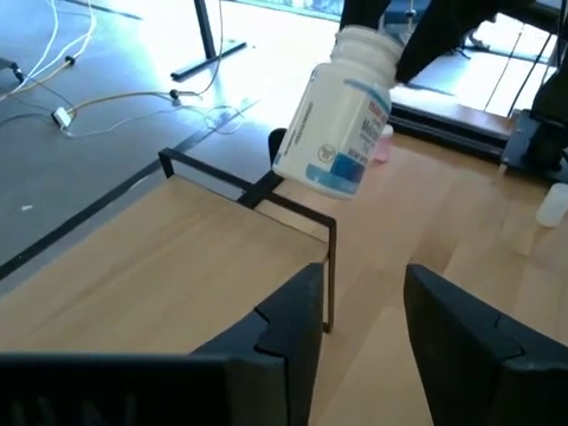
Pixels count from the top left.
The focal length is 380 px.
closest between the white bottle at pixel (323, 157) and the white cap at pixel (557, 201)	white bottle
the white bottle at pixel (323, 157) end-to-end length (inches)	3.4
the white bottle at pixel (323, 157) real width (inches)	1.8
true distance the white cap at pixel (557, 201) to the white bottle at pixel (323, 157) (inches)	19.0
